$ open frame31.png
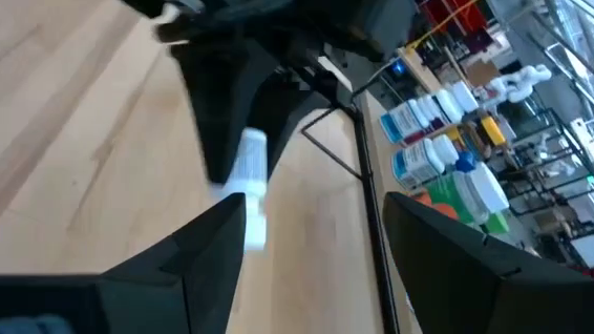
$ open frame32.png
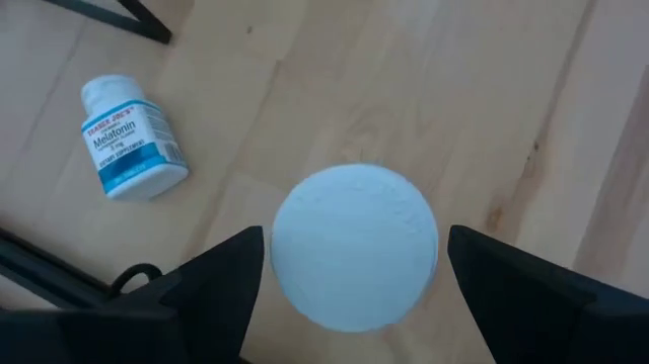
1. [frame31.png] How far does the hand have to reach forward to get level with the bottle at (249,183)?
About 7.2 centimetres along the axis.
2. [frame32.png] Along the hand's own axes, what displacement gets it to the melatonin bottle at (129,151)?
14.4 centimetres left, 0.1 centimetres up and 11.7 centimetres forward to get there.
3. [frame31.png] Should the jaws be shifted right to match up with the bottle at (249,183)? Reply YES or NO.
NO
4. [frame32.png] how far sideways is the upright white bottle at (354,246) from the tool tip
Looks like 0.2 centimetres left.
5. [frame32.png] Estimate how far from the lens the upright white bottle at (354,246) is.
Looks like 9.9 centimetres.
